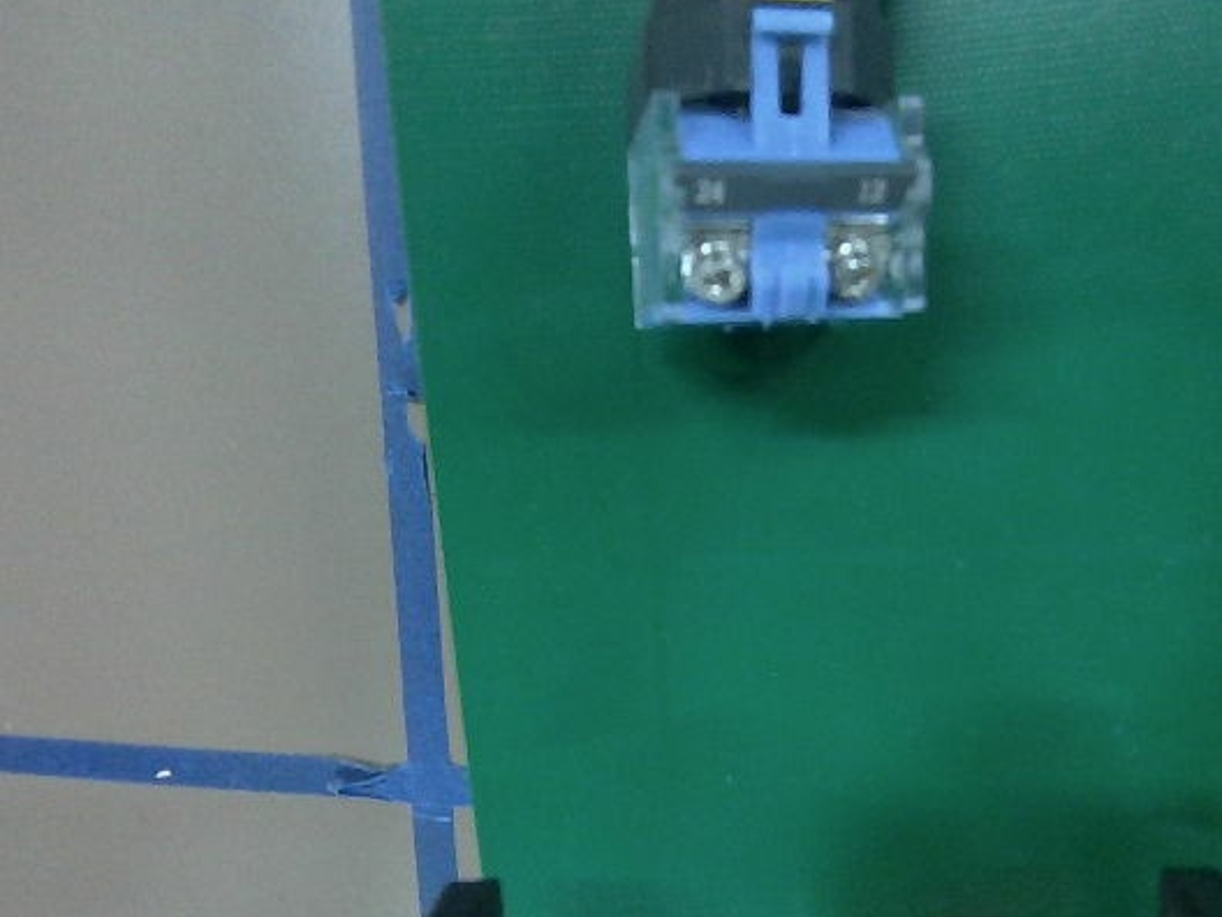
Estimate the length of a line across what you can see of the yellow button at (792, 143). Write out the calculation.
Real size ≈ 3.9 cm
Endpoints: (630, 143), (926, 143)
Size in the image = 926 - 630 = 296 px
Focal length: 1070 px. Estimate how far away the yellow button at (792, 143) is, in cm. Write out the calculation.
Distance = focal length × real size / size in the image = 1070 × 3.9 / 296 = 14.1 cm
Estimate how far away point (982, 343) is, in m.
0.148
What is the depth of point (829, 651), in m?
0.158
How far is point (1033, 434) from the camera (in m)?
0.149
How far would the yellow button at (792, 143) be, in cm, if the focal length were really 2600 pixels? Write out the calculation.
Distance = focal length × real size / size in the image = 2600 × 3.9 / 296 = 34.3 cm
